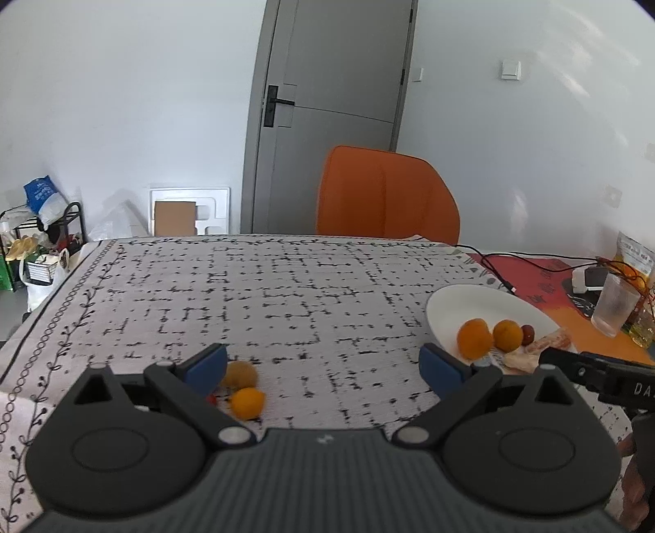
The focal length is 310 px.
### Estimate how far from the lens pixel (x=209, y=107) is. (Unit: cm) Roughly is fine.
135 centimeters

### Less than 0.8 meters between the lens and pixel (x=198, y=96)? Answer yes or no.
No

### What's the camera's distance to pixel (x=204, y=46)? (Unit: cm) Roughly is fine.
117 centimeters

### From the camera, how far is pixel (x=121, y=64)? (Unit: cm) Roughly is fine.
106 centimeters

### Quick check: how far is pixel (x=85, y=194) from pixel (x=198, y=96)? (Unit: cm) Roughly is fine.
87 centimeters

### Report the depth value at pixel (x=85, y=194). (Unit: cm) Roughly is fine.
133 centimeters

